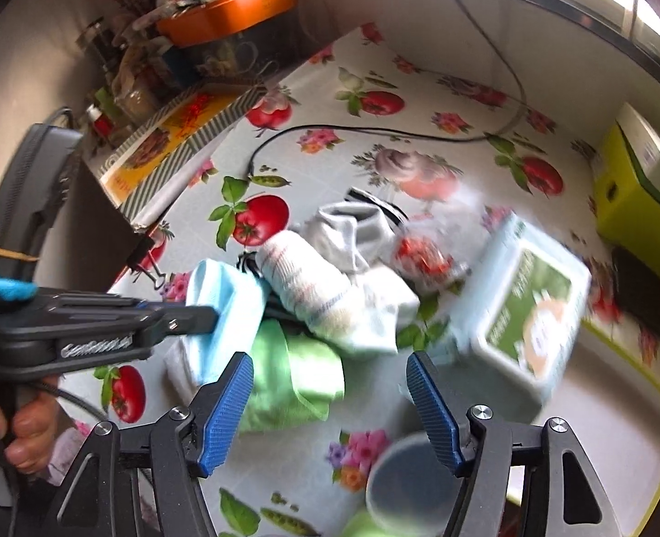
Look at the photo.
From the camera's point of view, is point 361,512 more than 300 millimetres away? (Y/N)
N

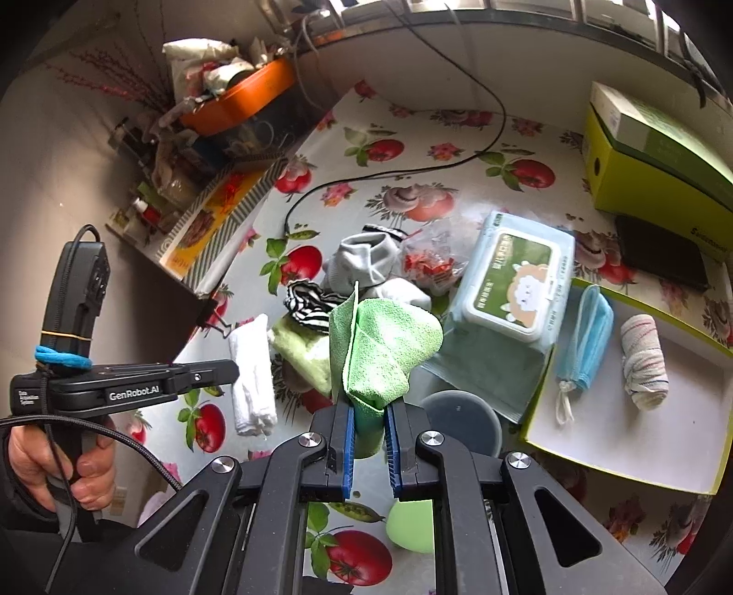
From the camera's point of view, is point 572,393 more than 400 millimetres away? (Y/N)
N

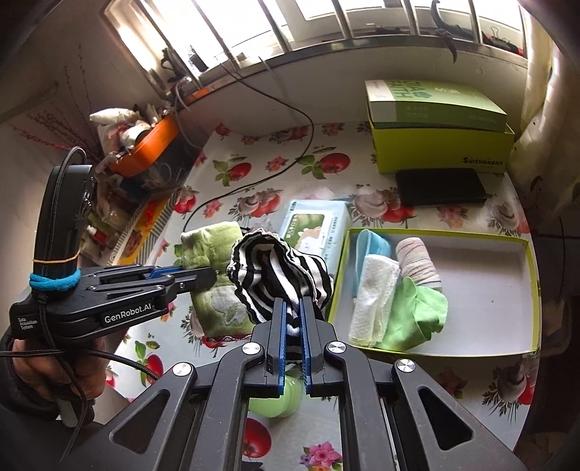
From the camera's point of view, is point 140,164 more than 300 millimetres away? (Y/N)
Y

